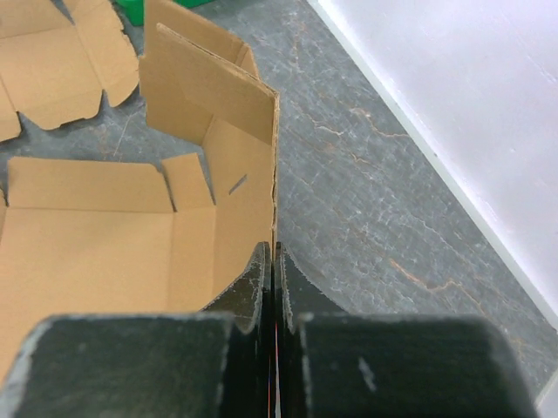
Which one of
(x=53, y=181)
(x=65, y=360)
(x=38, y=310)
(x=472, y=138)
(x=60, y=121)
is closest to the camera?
(x=65, y=360)

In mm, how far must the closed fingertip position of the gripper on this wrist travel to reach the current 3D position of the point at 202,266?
231

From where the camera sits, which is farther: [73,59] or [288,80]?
[288,80]

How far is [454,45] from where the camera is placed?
1.491 ft

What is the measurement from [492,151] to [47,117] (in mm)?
599

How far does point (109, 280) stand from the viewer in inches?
14.36

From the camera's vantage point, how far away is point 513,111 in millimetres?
441

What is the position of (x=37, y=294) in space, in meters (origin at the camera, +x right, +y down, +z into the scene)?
(-0.247, 0.088, 0.348)

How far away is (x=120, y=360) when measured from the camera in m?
0.031

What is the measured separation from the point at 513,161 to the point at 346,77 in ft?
0.897

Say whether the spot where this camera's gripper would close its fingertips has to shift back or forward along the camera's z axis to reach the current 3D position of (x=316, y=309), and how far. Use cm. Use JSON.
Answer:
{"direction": "back", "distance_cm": 7.0}

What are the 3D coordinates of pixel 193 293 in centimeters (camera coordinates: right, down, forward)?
(-8.8, 8.9, 35.7)

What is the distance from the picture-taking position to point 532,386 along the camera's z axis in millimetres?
494

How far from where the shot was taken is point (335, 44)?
0.555m

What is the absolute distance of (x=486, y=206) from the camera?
1.794ft

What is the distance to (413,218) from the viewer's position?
0.512 metres

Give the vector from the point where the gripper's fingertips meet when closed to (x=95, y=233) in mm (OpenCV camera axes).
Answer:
(-199, 9, 226)

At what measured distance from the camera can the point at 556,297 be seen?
536 millimetres

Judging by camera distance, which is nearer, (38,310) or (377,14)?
(38,310)

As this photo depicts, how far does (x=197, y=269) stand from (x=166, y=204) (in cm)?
8.5

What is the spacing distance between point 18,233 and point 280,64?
0.406m

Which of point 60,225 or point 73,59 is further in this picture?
point 73,59

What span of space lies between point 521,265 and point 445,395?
642 millimetres

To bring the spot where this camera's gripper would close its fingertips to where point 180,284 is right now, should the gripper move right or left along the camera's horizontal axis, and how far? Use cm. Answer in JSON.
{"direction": "left", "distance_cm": 10.2}

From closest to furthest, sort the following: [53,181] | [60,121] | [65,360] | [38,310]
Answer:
[65,360] → [38,310] → [53,181] → [60,121]

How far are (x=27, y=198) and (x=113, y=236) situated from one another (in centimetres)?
9.9

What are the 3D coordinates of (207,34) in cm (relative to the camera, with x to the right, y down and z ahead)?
(-3.9, -9.9, 19.1)
